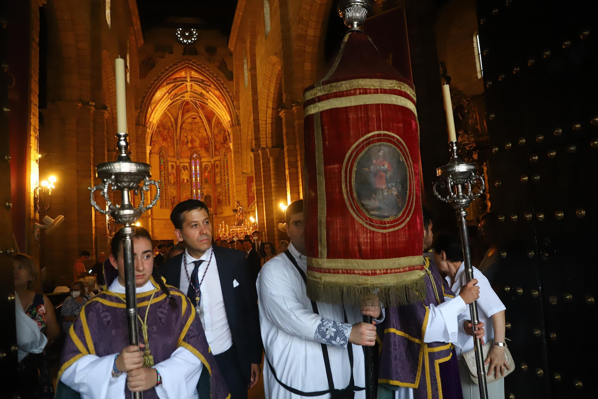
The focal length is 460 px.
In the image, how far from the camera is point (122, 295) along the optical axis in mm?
2033

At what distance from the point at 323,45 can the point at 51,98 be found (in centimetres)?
652

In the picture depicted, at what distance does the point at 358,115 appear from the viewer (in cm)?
171

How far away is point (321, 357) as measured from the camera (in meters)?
2.22

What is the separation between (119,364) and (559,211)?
6.71ft

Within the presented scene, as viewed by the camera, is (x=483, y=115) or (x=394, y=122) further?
(x=483, y=115)

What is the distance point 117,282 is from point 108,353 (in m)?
0.31

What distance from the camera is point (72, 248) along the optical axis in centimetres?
1012

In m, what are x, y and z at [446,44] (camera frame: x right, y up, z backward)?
(3.69, 3.88, -11.48)

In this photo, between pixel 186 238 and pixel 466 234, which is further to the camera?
pixel 186 238

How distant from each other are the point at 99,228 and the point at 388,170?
37.9ft

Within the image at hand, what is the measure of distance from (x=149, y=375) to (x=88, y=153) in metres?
10.1

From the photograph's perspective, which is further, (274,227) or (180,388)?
(274,227)

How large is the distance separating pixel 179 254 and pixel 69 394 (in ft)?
4.28

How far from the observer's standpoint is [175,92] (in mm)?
29297

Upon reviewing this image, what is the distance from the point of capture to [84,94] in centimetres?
1087

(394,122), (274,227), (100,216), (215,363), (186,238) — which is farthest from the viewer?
(274,227)

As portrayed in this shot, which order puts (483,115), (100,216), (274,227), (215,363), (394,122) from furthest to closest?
(274,227)
(100,216)
(483,115)
(215,363)
(394,122)

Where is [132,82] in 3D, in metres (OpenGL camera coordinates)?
(-7.97, 5.58, -21.89)

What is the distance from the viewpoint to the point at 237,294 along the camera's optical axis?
112 inches

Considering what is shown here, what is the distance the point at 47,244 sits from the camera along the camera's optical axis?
397 inches

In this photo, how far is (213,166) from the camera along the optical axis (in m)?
33.8

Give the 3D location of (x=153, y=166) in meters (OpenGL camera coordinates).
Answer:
(-9.89, 2.24, -31.06)
